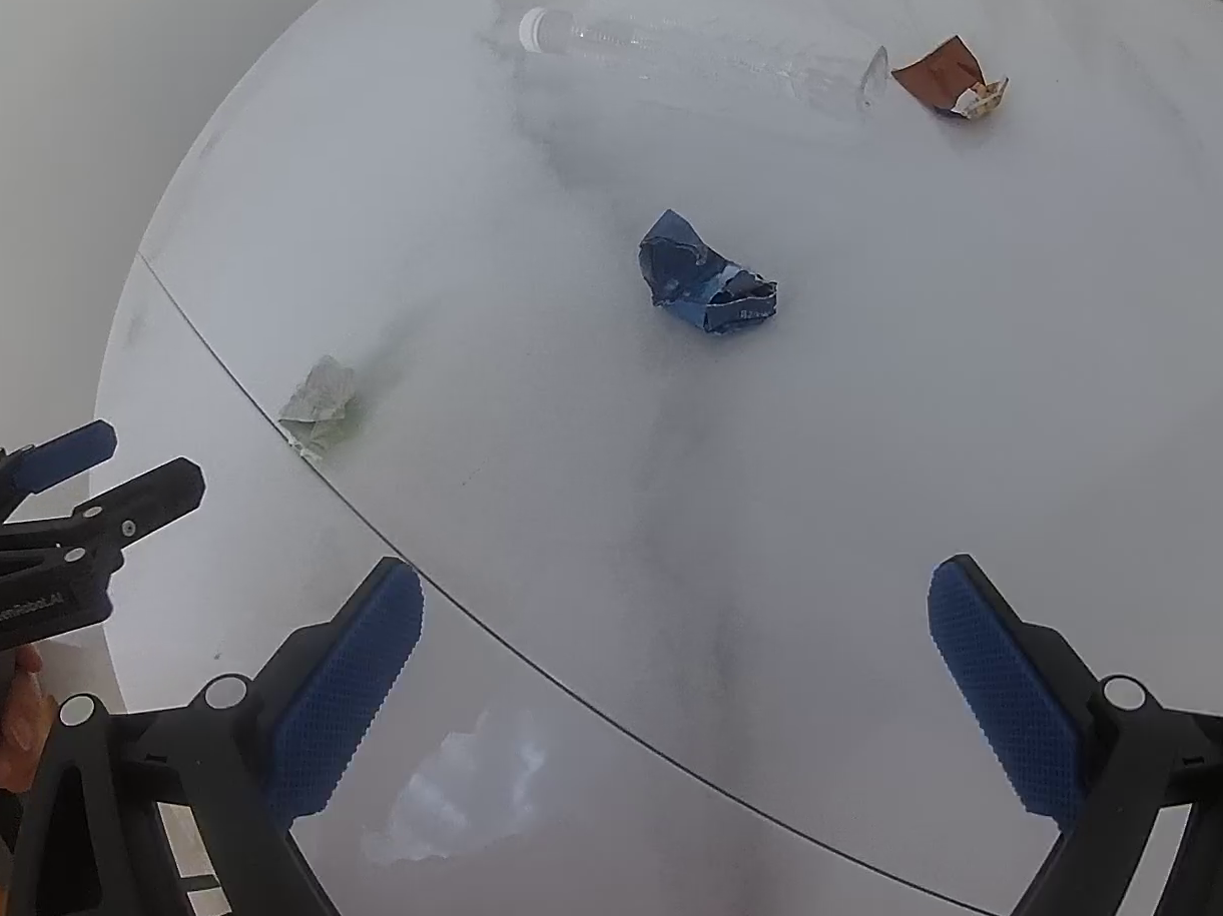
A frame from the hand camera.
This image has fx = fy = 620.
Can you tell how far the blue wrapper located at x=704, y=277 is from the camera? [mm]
263 mm

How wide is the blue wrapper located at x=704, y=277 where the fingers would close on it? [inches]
1.3 in

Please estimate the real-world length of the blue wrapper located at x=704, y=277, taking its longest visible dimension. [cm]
6.1 cm

